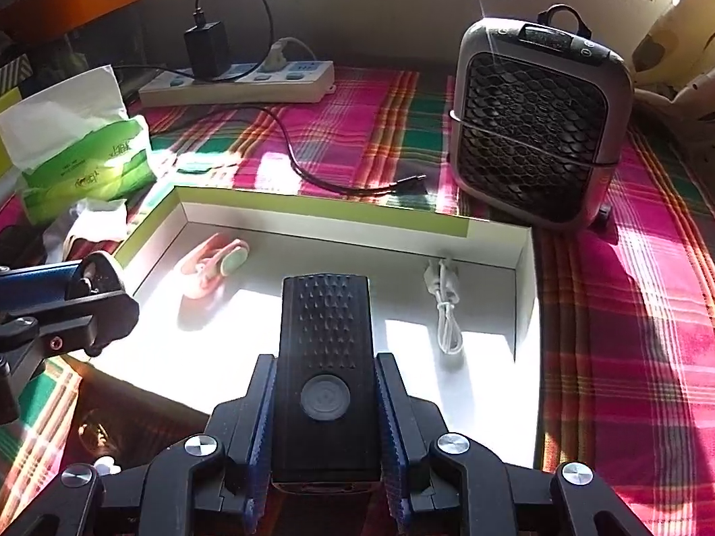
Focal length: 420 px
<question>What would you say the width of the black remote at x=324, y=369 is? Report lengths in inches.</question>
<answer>Close to 1.1 inches.</answer>
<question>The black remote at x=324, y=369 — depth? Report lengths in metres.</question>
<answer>Roughly 0.109 metres from the viewpoint.</answer>
